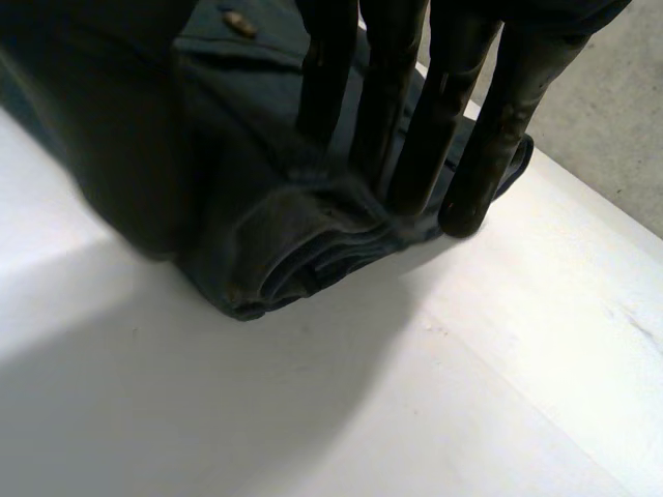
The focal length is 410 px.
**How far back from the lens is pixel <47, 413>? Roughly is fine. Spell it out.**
eighty-seven millimetres

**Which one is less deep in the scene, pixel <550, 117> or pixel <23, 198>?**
pixel <23, 198>

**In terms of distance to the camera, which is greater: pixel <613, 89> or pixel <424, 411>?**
pixel <613, 89>

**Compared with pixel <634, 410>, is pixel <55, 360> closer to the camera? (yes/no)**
yes

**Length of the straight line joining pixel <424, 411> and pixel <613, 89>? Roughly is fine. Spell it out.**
six hundred four millimetres

